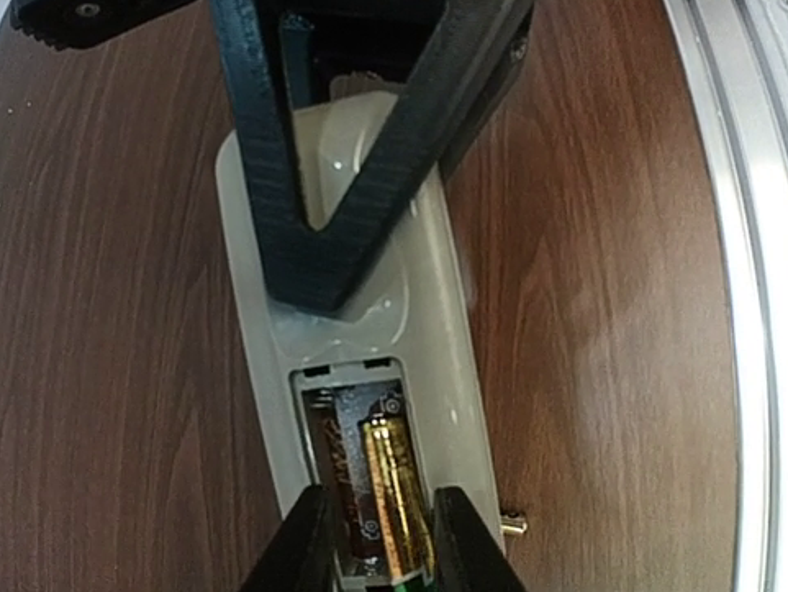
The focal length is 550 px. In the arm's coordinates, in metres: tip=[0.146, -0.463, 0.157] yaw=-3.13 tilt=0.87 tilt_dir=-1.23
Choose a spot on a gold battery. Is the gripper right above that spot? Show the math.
Gold battery: at (387, 438)
Spot straight below the gripper: (402, 504)
Offset right in the image ≈ -0.002 m
Offset up in the image ≈ 0.014 m
Image right, in the arm's axes = (cos(yaw), sin(yaw)) = (cos(-3.13), sin(-3.13)) = (-1.000, -0.012)
Image up, in the arm's axes = (-sin(yaw), cos(yaw)) = (0.012, -1.000)
Move = offset right · image right + offset up · image up = -0.002 · (-1.000, -0.012) + 0.014 · (0.012, -1.000) = (0.002, -0.014) m
Goal = tip + move = (0.146, -0.463) + (0.002, -0.014) = (0.148, -0.477) m
Length of the move = √(0.002² + (-0.014)²) = 0.014 m
Lined up (within 0.02 m)? 0.014 < 0.02, so yes
